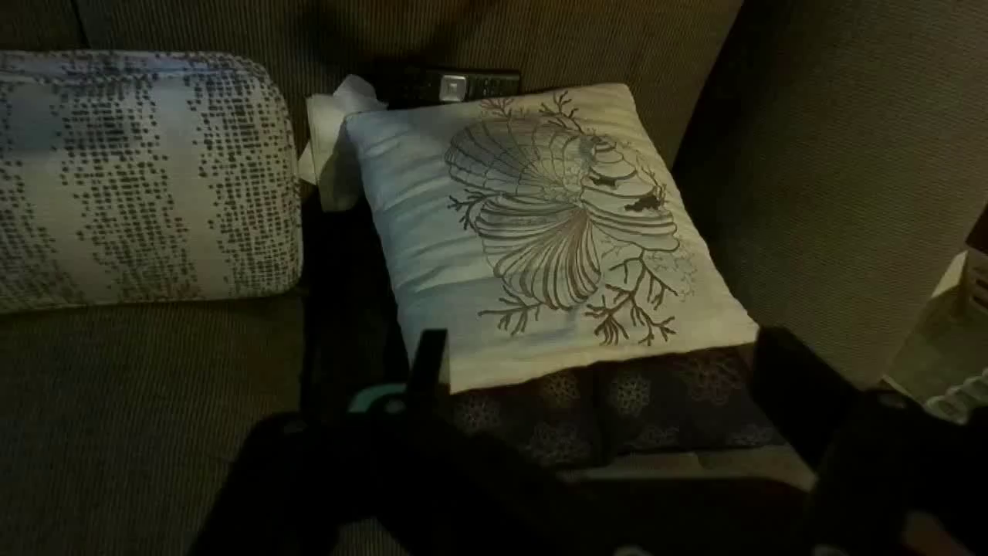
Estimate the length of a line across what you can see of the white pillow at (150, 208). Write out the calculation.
Real span ≈ 28.0 cm
Edge pixels: (150, 51), (151, 301)
Span in the image = √((151 − 150)² + (301 − 51)²) = 250 px
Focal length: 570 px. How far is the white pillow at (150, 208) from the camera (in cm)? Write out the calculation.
Depth = focal length × real span / span in the image = 570 × 28.0 / 250 = 63.8 cm
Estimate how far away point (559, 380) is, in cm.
64.7
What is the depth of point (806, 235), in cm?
79.6
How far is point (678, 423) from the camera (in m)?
0.667
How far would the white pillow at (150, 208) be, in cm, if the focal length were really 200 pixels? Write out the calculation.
Depth = focal length × real span / span in the image = 200 × 28.0 / 250 = 22.4 cm
